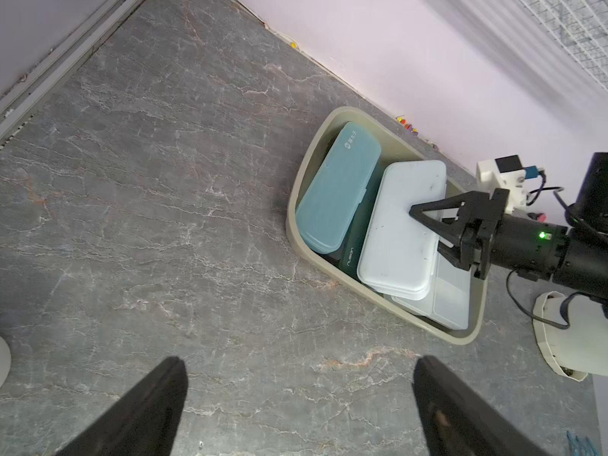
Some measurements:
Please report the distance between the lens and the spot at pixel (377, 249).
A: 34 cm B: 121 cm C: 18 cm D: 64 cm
A
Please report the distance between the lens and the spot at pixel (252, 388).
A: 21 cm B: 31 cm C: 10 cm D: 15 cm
B
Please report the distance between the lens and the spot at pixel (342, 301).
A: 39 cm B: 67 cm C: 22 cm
A
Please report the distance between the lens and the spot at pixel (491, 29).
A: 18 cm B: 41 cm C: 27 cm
B
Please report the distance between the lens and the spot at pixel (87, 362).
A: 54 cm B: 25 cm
B
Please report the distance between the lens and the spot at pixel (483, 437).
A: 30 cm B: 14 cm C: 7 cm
C
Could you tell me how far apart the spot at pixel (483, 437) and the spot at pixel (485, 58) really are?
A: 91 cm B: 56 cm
B
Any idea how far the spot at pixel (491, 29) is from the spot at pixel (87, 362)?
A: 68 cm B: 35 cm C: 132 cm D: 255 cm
A
